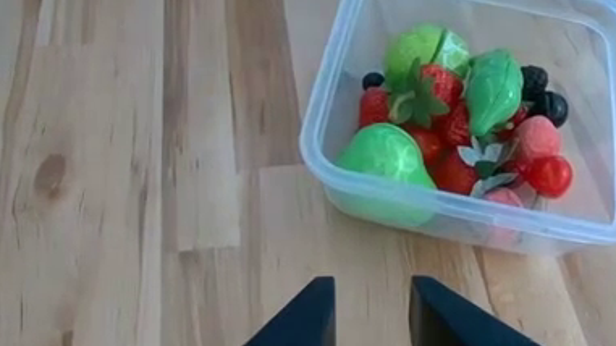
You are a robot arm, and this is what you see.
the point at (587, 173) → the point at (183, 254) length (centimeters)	25
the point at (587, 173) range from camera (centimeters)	32
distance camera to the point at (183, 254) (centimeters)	29
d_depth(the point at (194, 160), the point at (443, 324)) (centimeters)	24
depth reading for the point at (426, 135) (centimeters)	31
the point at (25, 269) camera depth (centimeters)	28
